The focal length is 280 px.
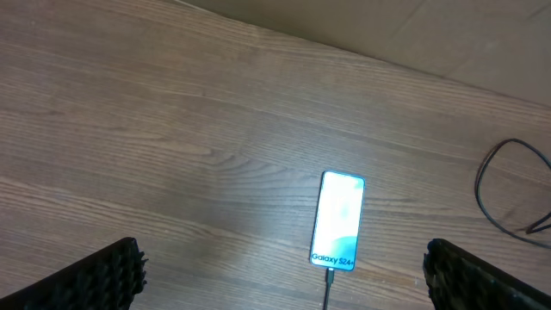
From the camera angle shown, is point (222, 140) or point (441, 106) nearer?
point (222, 140)

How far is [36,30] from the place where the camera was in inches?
18.87

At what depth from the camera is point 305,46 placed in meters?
0.537

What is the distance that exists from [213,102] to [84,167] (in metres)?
0.232

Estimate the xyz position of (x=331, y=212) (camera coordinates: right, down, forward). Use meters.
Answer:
(0.095, 0.096, 0.476)

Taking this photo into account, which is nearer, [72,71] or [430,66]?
[72,71]

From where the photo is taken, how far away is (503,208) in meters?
0.524

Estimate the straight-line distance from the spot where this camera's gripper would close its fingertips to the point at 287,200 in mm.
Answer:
384

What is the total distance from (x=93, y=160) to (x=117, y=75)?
152 mm

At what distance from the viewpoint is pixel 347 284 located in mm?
463

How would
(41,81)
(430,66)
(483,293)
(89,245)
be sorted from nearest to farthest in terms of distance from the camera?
1. (483,293)
2. (89,245)
3. (41,81)
4. (430,66)

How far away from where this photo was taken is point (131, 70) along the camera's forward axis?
0.486m

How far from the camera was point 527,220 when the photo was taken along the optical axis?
526 millimetres

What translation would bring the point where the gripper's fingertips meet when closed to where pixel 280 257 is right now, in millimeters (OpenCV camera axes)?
(7, 133, 362)

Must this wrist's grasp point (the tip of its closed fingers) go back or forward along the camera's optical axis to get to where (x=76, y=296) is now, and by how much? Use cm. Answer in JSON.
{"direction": "back", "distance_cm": 2.7}

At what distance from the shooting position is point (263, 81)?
0.513m

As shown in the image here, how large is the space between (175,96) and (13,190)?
0.938 ft

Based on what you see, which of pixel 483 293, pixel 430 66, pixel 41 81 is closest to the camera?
pixel 483 293

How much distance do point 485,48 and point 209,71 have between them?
475 millimetres

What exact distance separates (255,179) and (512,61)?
488mm

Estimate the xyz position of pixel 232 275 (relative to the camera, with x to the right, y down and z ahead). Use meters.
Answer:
(-0.069, 0.191, 0.444)

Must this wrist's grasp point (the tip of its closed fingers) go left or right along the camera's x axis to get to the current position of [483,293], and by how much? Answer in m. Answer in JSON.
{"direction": "right", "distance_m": 0.051}

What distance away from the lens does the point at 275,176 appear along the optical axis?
1.580 ft

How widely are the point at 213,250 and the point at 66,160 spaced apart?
0.277 metres

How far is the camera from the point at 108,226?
436mm

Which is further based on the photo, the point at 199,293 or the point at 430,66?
the point at 430,66

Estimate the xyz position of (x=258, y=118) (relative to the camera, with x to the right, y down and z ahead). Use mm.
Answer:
(-31, -66, 498)
